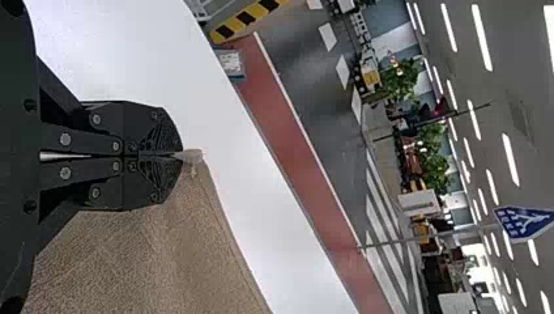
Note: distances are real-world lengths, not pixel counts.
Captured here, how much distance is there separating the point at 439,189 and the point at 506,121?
4526 mm

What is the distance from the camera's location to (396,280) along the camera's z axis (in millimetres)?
4883

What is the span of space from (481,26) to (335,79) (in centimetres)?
266.9

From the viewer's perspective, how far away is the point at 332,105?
4.867 meters

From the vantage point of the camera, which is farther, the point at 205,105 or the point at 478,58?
the point at 478,58

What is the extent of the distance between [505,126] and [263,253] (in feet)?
22.835

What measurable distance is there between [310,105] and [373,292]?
2530 mm

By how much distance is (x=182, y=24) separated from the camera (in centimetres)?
42.2

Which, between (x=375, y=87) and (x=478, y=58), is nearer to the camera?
(x=478, y=58)

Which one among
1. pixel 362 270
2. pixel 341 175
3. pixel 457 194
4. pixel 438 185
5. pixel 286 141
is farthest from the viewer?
pixel 457 194

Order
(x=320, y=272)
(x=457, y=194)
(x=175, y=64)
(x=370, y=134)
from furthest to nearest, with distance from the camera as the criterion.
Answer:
(x=457, y=194) → (x=370, y=134) → (x=320, y=272) → (x=175, y=64)

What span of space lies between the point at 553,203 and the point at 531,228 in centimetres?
298.7

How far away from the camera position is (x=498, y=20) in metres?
4.317

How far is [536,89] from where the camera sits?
3904mm

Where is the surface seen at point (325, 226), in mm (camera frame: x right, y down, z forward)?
(500, 729, 2896)

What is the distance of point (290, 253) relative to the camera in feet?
1.611

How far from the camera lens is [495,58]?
4929 millimetres

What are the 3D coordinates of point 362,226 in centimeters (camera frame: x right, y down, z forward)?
(123.4, 102.9, 408.4)

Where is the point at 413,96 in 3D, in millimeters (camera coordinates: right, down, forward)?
(4100, -1792, 8467)

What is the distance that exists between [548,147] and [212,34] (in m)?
5.003

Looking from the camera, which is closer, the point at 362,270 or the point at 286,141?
the point at 286,141

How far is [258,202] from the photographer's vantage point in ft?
1.482

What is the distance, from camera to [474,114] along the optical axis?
291.33 inches
